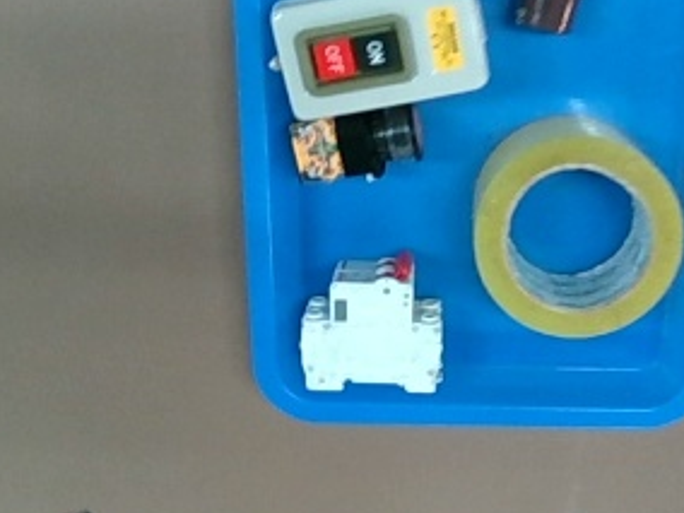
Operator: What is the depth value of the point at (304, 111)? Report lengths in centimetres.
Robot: About 46.5 centimetres.
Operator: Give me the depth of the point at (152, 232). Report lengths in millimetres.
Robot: Looks like 552 millimetres.
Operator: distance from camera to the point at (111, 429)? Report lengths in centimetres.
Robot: Approximately 60.1 centimetres.
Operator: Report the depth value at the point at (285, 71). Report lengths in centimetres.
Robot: Close to 45.8 centimetres.
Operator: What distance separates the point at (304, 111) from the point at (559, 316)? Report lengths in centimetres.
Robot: It's about 17.3 centimetres.
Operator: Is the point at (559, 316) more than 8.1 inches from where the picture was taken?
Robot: yes
